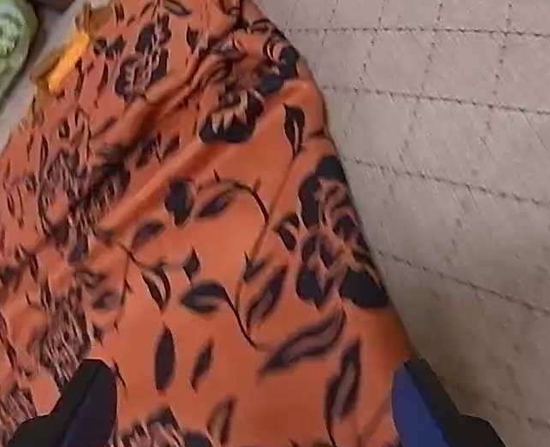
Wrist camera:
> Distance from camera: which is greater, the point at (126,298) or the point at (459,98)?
The point at (126,298).
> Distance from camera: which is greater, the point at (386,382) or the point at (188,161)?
The point at (188,161).
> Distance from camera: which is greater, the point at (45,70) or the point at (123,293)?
The point at (45,70).
